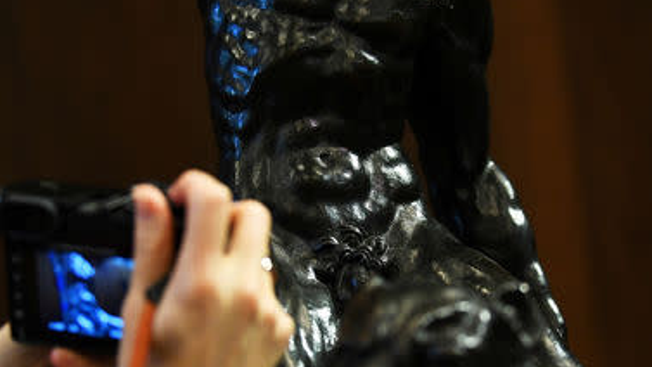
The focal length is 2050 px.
<question>From the camera, how far is the digital camera at pixel <66, 262>?</question>
<answer>0.849 m</answer>
<question>Depth to the camera lcd screen at pixel <82, 293>, please.</question>
<answer>0.850 m</answer>
